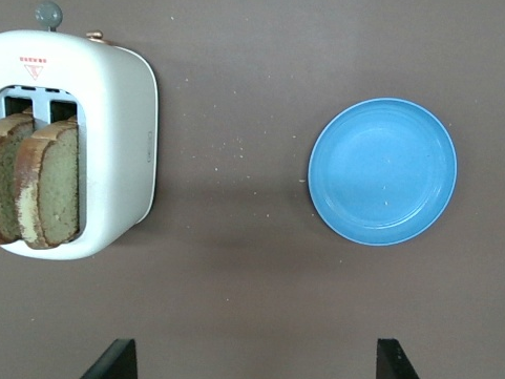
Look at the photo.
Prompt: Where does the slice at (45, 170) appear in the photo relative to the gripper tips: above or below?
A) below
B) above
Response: B

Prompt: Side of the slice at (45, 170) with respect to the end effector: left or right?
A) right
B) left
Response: B

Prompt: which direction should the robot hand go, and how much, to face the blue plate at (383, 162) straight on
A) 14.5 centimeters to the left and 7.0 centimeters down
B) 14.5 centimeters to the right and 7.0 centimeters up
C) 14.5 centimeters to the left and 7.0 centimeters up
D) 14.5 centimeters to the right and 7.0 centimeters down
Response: B

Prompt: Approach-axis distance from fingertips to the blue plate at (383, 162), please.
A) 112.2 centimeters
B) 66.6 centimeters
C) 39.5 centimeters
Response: C

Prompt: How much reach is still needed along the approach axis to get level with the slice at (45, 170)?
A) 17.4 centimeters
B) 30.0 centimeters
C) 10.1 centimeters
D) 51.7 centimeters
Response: A

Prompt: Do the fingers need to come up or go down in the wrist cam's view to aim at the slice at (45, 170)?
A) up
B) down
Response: A

